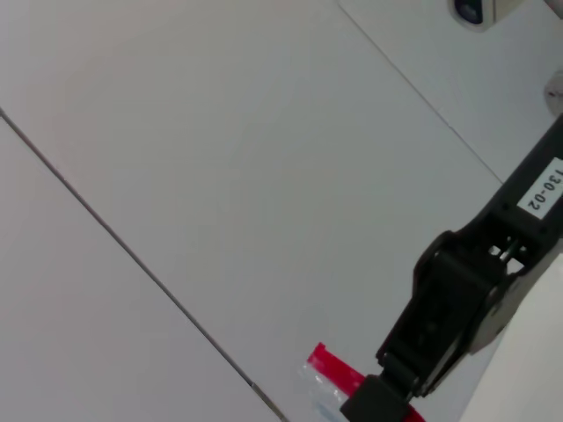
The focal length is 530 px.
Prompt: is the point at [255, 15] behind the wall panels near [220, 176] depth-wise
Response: yes

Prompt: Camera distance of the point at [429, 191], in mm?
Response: 545mm

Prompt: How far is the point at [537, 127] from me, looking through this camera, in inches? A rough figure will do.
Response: 26in

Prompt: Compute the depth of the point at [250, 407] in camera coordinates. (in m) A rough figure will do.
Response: 0.40m

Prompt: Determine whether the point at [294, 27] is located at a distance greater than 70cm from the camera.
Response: no

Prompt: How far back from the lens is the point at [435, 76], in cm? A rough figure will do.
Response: 61cm

